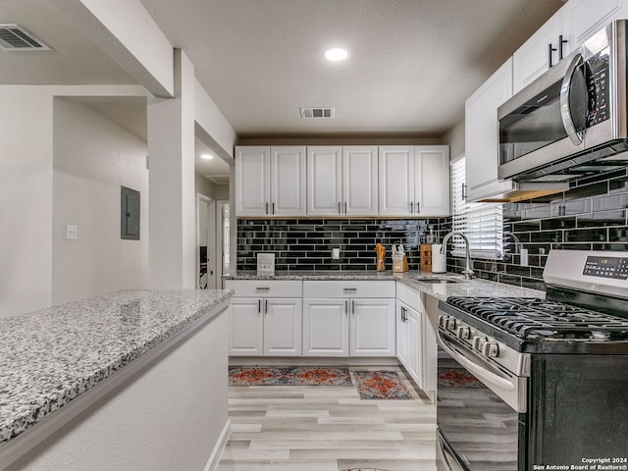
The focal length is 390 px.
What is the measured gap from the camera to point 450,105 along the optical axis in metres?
3.36

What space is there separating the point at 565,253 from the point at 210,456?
2.03 meters

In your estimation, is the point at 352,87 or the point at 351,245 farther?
the point at 351,245

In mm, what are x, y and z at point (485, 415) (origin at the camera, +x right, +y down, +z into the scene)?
(624, 656, 1422)

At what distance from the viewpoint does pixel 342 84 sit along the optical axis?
2.94m

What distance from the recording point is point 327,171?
13.3ft

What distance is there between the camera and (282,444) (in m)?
2.28

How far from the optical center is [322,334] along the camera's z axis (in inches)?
142

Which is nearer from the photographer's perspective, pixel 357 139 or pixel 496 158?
pixel 496 158

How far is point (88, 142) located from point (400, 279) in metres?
3.02

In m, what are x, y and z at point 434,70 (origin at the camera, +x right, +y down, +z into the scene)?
(0.83, -1.14, 2.69)

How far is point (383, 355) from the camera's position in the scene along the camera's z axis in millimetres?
3588

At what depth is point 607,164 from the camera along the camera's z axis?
162 centimetres

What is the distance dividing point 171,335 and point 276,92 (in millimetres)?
2334

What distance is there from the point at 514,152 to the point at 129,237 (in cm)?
380

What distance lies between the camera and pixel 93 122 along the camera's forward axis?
3564mm

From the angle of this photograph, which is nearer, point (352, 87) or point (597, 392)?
point (597, 392)

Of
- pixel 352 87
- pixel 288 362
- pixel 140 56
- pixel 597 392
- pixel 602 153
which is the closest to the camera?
pixel 597 392

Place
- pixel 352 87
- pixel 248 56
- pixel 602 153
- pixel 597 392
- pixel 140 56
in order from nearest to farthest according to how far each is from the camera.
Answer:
pixel 597 392
pixel 602 153
pixel 140 56
pixel 248 56
pixel 352 87

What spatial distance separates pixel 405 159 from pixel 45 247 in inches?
130

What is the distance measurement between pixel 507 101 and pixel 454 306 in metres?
1.03

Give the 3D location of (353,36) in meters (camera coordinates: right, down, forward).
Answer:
(0.23, -1.15, 2.26)

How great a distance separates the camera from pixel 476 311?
1594mm
